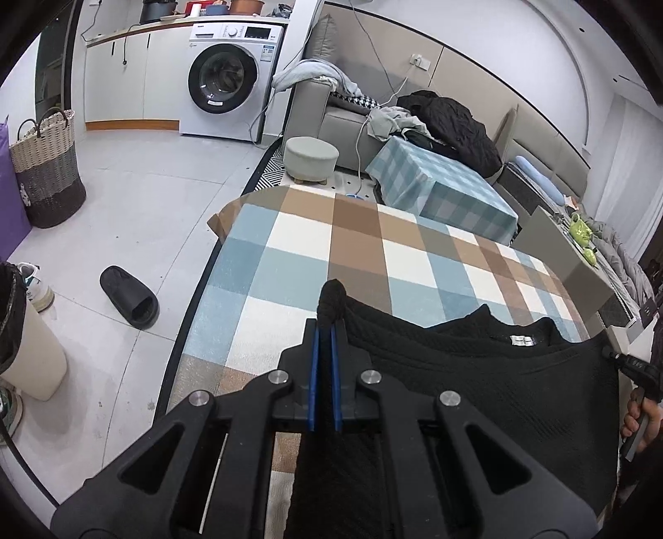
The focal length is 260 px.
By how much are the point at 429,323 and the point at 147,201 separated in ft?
3.85

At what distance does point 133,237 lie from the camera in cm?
76.4

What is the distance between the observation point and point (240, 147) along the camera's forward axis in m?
1.50

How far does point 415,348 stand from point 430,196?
0.86 meters

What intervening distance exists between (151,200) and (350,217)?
103.7cm

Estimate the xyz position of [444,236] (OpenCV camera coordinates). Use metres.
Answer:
(0.186, -0.039, 0.362)

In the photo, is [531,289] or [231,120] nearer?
[531,289]

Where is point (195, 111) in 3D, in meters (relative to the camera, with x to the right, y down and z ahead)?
(-0.858, -1.007, 1.346)

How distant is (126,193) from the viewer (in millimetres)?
917

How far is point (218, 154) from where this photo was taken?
1.37 meters

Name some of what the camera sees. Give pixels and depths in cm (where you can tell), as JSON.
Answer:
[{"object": "teal check cloth", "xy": [448, 191], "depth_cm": 89.4}, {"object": "dark liner", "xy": [8, 315]}]

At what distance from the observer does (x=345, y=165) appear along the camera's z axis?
1.46 m

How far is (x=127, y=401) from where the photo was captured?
40.6cm

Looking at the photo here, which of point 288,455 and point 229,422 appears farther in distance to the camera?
point 288,455

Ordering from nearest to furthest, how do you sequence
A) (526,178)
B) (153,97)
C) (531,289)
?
(531,289) → (153,97) → (526,178)

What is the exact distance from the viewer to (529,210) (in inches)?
66.17

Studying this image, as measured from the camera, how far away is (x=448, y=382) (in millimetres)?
163

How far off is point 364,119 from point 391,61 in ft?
3.13
